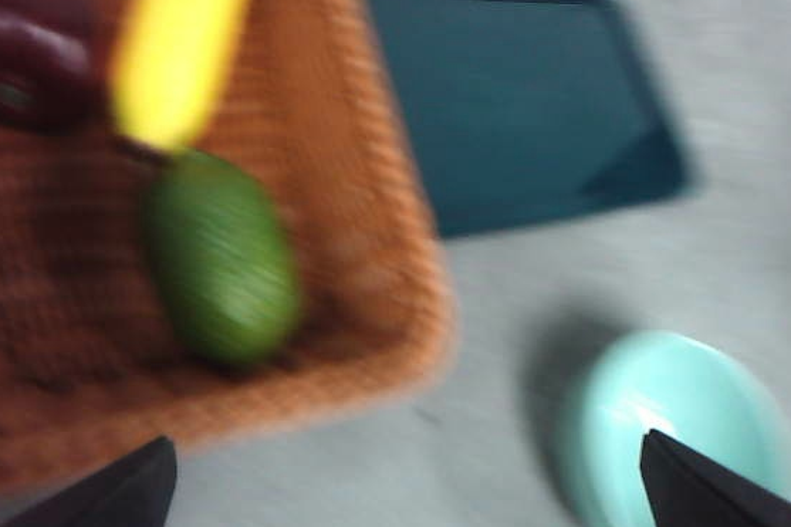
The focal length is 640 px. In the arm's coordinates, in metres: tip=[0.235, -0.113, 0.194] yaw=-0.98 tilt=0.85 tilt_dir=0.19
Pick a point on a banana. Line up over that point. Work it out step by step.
Banana: pixel (176, 44)
Spot straight below the gripper: (248, 520)
Error right in the image: about -0.057 m
Error up in the image: about 0.183 m
Image right, in the arm's axes = (cos(yaw), sin(yaw)) = (cos(-0.98), sin(-0.98)) = (0.557, -0.830)
Image up, in the arm's axes = (-sin(yaw), cos(yaw)) = (0.830, 0.557)
Move = error right * image right + error up * image up = -0.057 * (0.557, -0.830) + 0.183 * (0.830, 0.557) = (0.120, 0.149) m
Target = tip + move = (0.235, -0.113) + (0.120, 0.149) = (0.355, 0.036) m
Length of the move = sqrt(0.120^2 + 0.149^2) = 0.191 m
Lined up before moving (within 0.02 m)? 0.191 >= 0.02, so no
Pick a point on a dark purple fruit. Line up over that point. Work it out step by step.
Dark purple fruit: pixel (20, 44)
Spot straight below the gripper: (248, 520)
Error right in the image: about -0.107 m
Error up in the image: about 0.151 m
Image right, in the arm's axes = (cos(yaw), sin(yaw)) = (cos(-0.98), sin(-0.98)) = (0.557, -0.830)
Image up, in the arm's axes = (-sin(yaw), cos(yaw)) = (0.830, 0.557)
Move = error right * image right + error up * image up = -0.107 * (0.557, -0.830) + 0.151 * (0.830, 0.557) = (0.066, 0.173) m
Target = tip + move = (0.235, -0.113) + (0.066, 0.173) = (0.301, 0.060) m
Length of the move = sqrt(0.066^2 + 0.173^2) = 0.185 m
Lined up before moving (within 0.02 m)? 0.185 >= 0.02, so no
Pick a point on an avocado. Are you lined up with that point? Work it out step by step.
Avocado: pixel (220, 259)
Spot straight below the gripper: (248, 520)
Error right in the image: about -0.030 m
Error up in the image: about 0.088 m
Image right, in the arm's axes = (cos(yaw), sin(yaw)) = (cos(-0.98), sin(-0.98)) = (0.557, -0.830)
Image up, in the arm's axes = (-sin(yaw), cos(yaw)) = (0.830, 0.557)
Move = error right * image right + error up * image up = -0.030 * (0.557, -0.830) + 0.088 * (0.830, 0.557) = (0.056, 0.074) m
Target = tip + move = (0.235, -0.113) + (0.056, 0.074) = (0.291, -0.039) m
Length of the move = sqrt(0.056^2 + 0.074^2) = 0.093 m
Lined up (within 0.02 m)? 0.093 >= 0.02, so no
